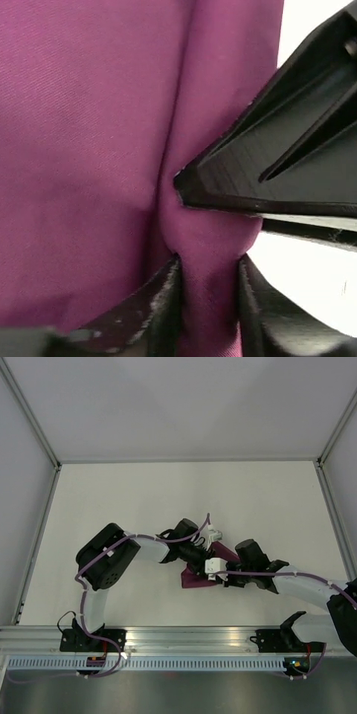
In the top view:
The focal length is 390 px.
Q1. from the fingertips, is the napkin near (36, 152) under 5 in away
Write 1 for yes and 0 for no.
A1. 1

